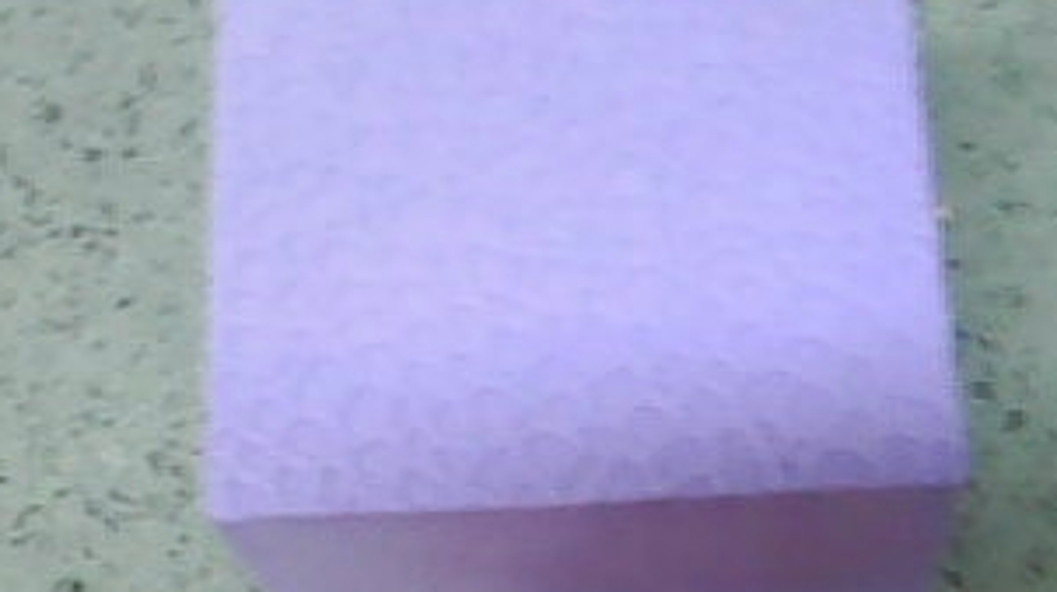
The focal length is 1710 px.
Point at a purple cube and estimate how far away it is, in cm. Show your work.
Location: (582, 397)
Opposite edges: (211, 303), (938, 264)
Size in the image = √((938 - 211)² + (303 - 264)²) = 728 px
Physical size ≈ 5.9 cm
Distance = focal length × physical size / size in the image = 1710 × 5.9 / 728 = 13.9 cm
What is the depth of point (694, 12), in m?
0.15
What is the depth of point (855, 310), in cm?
13.8
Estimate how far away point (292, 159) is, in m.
0.15
